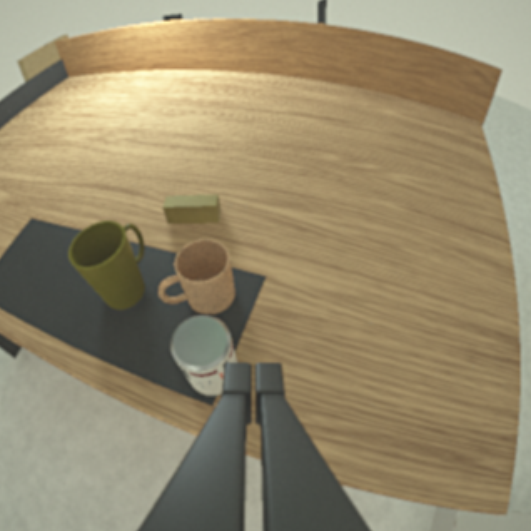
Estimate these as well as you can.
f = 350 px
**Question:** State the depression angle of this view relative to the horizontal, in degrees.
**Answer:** 52°

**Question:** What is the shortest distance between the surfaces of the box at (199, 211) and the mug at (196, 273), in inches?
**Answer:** 4.8 in

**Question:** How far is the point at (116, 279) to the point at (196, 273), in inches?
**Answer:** 5.4 in

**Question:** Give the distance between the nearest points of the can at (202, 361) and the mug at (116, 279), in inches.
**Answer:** 5.7 in

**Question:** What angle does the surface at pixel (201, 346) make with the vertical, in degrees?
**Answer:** 90°

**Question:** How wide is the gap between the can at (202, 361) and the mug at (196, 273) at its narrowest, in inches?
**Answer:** 2.4 in

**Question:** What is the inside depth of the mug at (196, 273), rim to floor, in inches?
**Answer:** 3.3 in

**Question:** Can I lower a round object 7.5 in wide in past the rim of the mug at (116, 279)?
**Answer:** No

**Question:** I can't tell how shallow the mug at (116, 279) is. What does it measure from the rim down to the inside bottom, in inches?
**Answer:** 5.0 in

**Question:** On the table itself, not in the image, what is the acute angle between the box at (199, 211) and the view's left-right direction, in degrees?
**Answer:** 2°

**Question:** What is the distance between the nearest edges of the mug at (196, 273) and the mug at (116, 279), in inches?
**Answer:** 2.1 in

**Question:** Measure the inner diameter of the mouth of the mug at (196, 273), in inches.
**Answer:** 3.0 in

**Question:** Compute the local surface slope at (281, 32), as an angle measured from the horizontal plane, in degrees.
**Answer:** 90°

